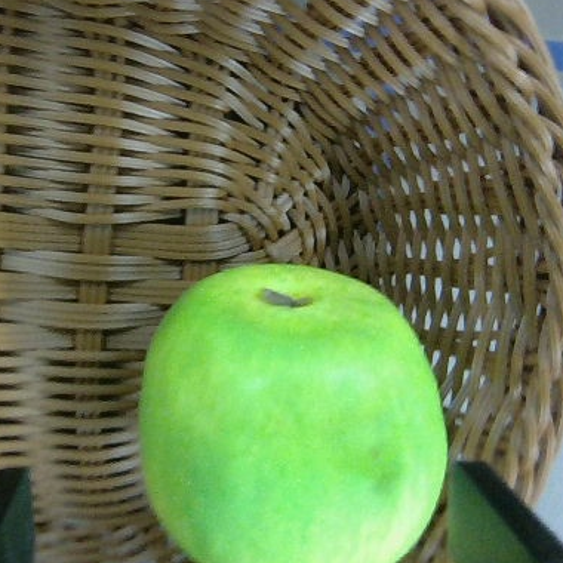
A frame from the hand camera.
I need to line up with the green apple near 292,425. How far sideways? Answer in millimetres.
Probably 13 mm to the right.
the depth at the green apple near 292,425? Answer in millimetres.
159 mm, roughly.
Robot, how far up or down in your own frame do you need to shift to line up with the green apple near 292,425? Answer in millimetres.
Looks like 13 mm up.
